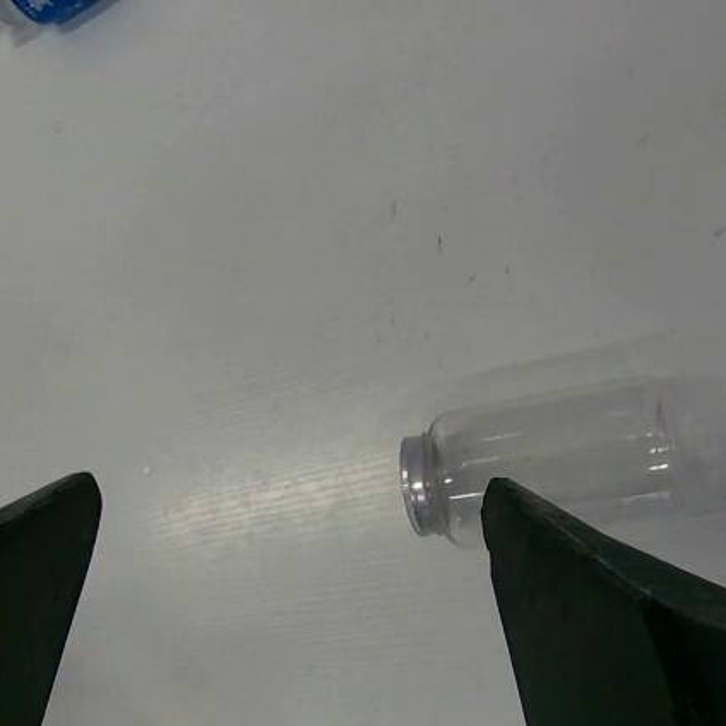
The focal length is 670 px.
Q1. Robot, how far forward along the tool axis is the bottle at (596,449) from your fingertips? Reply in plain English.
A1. 0.132 metres along the approach axis.

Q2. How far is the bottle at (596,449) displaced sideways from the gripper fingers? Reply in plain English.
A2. Around 0.156 metres right.

